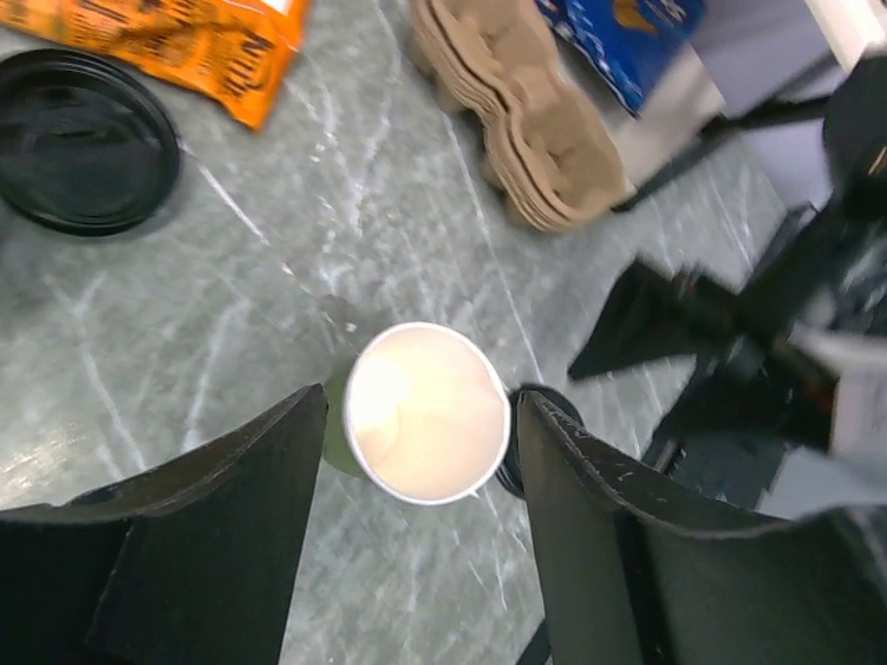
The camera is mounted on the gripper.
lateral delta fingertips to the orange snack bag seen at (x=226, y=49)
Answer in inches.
5.2 inches to the left.
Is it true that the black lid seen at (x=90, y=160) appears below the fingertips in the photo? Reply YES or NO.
NO.
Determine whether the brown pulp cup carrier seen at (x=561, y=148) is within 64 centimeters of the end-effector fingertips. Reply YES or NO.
YES.
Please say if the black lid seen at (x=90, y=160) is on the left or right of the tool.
Left.
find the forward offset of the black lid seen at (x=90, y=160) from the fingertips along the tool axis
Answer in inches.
6.7 inches.
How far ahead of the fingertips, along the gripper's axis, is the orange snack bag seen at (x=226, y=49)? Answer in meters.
0.270 meters.
